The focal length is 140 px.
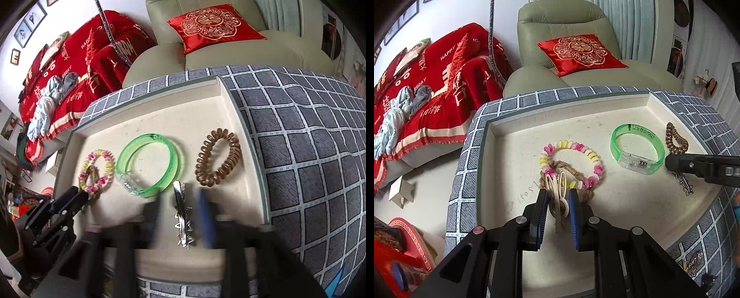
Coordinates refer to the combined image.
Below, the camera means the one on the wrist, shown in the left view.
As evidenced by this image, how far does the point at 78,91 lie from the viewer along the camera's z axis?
28.93 inches

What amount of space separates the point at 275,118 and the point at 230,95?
6.7cm

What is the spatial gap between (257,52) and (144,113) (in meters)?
0.48

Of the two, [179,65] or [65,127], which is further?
[65,127]

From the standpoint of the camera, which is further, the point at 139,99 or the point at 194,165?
the point at 139,99

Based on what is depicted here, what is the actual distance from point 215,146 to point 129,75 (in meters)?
0.52

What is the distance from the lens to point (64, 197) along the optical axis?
0.14 m

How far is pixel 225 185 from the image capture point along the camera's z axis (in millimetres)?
125

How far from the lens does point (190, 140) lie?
0.522ft

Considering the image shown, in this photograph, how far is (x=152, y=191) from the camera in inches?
5.17

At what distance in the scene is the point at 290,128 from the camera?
4.97 inches

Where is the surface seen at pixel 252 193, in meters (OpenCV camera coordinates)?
(0.065, 0.032, 0.109)

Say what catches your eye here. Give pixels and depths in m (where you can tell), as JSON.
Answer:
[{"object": "green bangle", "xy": [149, 165]}, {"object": "silver hair clip", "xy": [182, 218], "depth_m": 0.116}, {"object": "checked tablecloth", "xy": [309, 160]}, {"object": "brown spiral hair tie", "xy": [218, 158]}]

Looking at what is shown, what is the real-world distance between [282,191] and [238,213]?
1.96 inches

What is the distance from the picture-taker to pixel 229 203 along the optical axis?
117 mm

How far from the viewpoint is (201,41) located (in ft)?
1.50

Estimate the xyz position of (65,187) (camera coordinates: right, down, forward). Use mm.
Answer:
(-206, 55, 188)

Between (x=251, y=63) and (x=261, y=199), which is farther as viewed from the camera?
(x=251, y=63)
